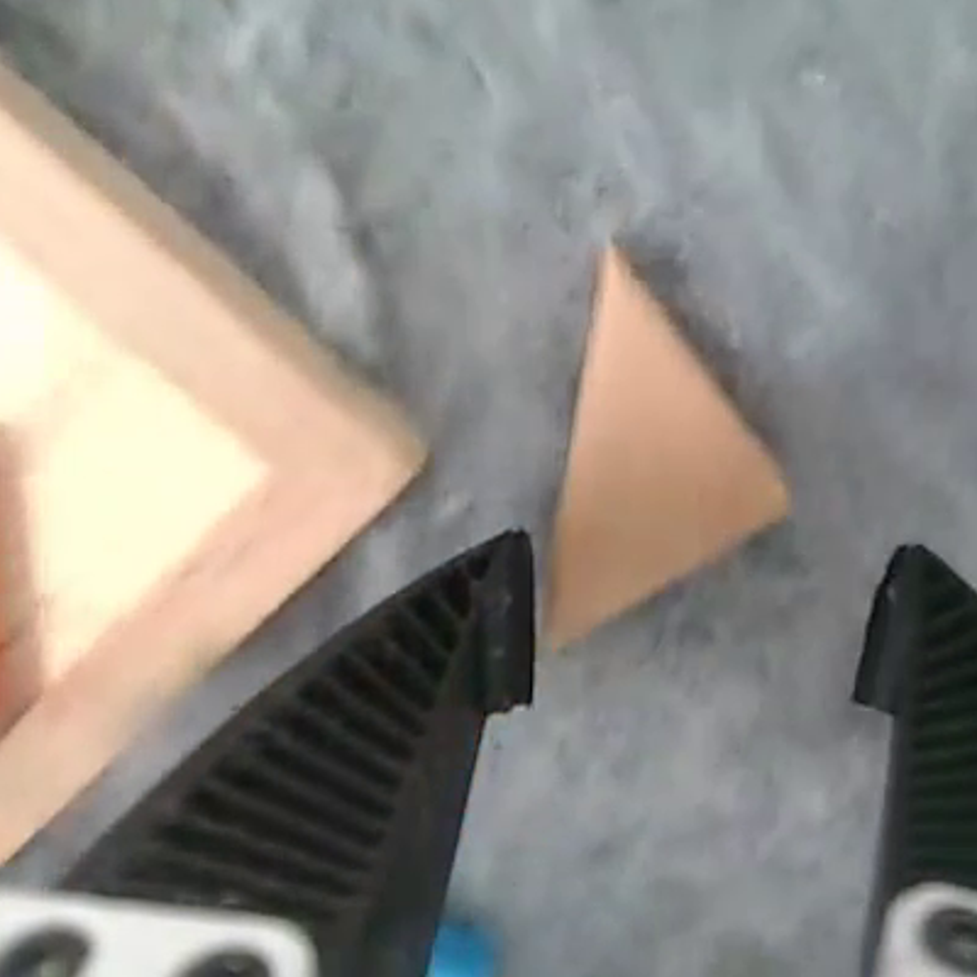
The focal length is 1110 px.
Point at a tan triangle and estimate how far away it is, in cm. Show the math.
Position in the image: (670, 482)
Opposite edges: (569, 445), (785, 483)
Apparent span = √((785 − 569)² + (483 − 445)²) = 219 px
Physical span ≈ 2.4 cm
Distance = focal length × physical span ÷ apparent span = 1110 × 2.4 ÷ 219 = 12.2 cm
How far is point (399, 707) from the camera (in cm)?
9.8
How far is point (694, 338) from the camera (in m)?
0.123
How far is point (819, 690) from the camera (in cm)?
14.2
